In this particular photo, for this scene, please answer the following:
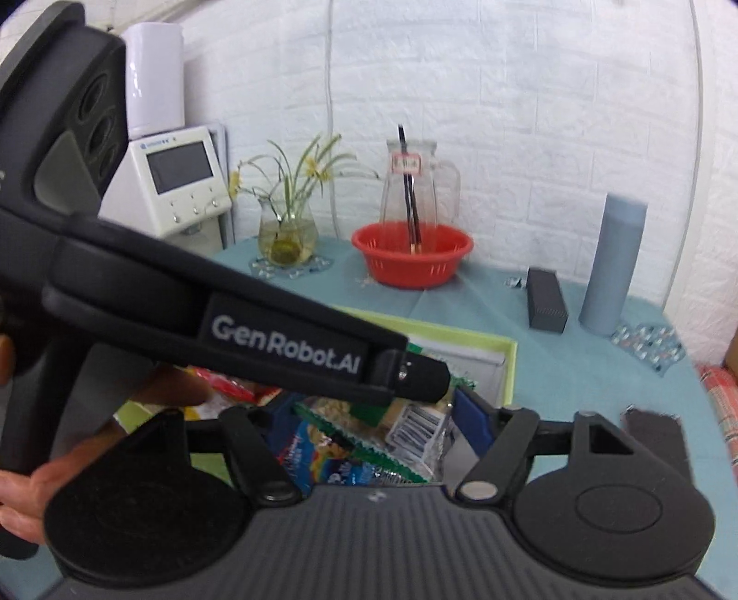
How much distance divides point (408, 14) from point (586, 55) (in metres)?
0.308

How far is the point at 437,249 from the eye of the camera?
1.855 feet

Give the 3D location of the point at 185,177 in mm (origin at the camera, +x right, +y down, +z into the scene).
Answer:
(-429, -283, 628)

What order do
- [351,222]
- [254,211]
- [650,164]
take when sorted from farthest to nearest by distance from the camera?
[254,211] > [351,222] > [650,164]

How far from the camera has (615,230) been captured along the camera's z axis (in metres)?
0.343

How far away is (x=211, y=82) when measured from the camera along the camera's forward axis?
0.635m

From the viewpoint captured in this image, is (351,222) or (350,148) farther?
(351,222)

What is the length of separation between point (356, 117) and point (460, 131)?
0.194 m

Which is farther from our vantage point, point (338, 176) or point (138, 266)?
point (338, 176)

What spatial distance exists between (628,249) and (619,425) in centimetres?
21.6

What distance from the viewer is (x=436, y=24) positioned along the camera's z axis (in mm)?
428

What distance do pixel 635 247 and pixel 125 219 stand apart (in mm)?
955

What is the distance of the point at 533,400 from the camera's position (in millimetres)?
303

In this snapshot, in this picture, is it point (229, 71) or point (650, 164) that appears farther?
point (229, 71)

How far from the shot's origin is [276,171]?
0.681m

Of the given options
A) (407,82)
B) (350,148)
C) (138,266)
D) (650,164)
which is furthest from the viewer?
(350,148)

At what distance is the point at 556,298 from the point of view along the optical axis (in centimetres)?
42.5

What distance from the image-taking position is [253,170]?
2.287 ft

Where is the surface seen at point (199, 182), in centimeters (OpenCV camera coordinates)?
(-41.0, -28.0, 66.4)

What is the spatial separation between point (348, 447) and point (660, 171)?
1.978ft

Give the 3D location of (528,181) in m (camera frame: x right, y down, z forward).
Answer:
(0.242, -0.206, 0.502)

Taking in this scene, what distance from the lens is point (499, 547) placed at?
0.134 feet

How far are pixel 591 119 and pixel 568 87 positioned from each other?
0.205 feet
